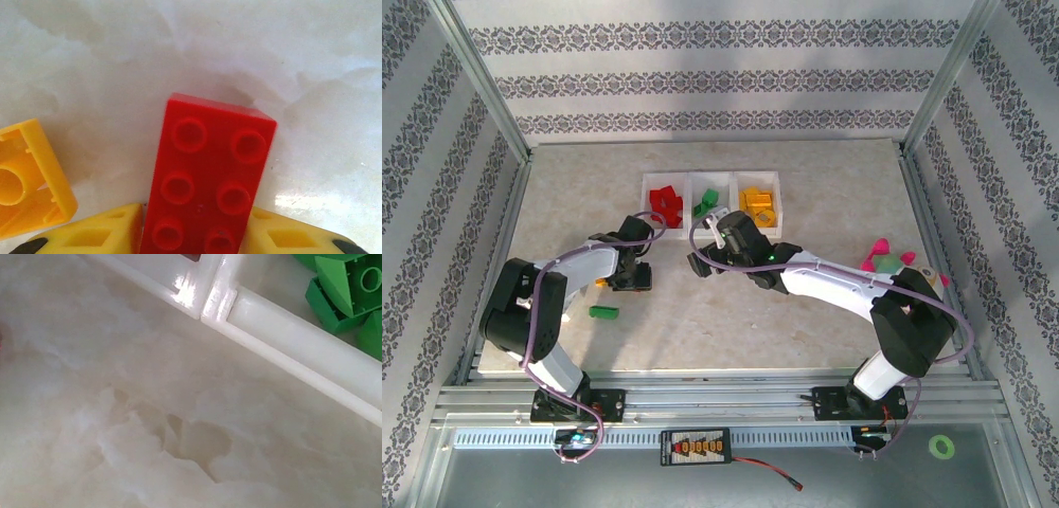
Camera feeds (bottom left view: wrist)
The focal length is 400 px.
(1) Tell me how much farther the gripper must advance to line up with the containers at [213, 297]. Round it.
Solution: 13 cm
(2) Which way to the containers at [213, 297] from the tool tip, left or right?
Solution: right
